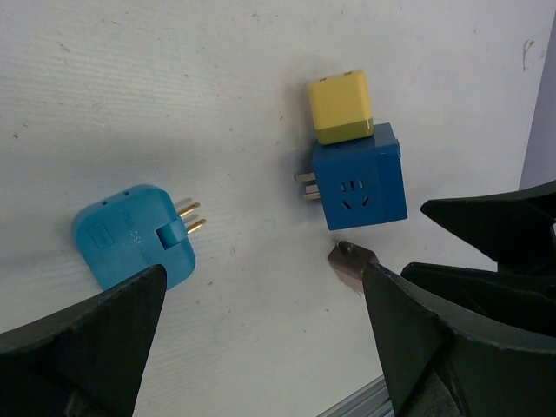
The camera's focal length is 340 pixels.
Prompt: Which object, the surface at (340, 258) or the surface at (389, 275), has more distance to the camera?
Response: surface at (340, 258)

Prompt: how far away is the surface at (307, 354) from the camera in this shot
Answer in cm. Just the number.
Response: 33.2

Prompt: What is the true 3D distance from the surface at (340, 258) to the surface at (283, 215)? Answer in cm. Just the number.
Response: 7.6

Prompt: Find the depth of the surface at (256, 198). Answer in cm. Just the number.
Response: 25.7

